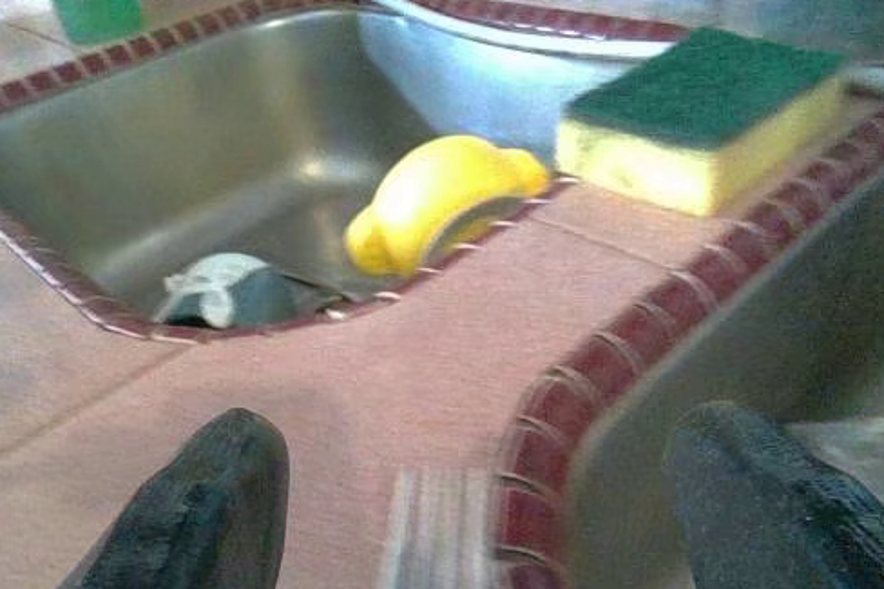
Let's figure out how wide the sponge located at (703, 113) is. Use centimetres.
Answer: 9.8
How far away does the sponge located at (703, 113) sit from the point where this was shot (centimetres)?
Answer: 24.8
